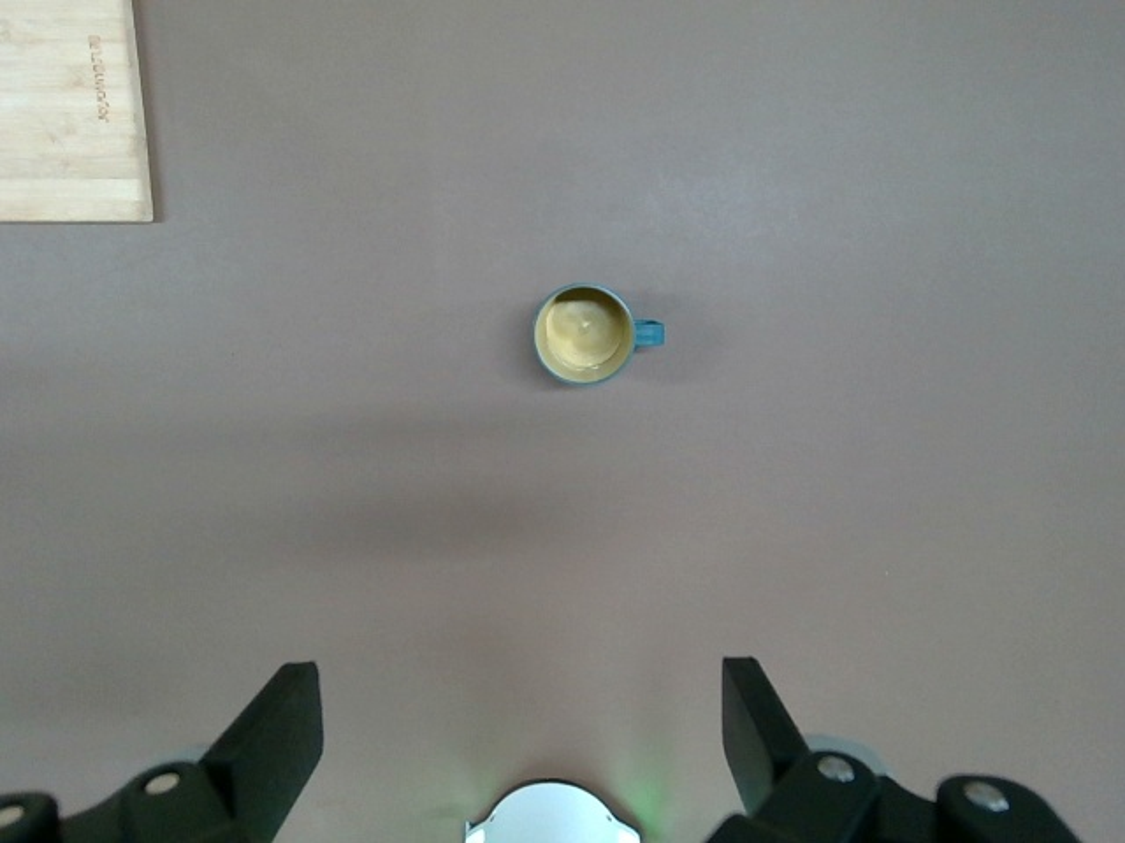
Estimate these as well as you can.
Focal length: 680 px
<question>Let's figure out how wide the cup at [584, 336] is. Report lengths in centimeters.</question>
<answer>approximately 9.0 cm</answer>
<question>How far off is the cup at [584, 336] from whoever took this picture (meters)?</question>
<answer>approximately 0.619 m</answer>
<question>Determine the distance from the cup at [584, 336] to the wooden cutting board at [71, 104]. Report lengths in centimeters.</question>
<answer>approximately 50.1 cm</answer>
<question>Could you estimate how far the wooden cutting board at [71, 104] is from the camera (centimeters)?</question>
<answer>approximately 59.9 cm</answer>
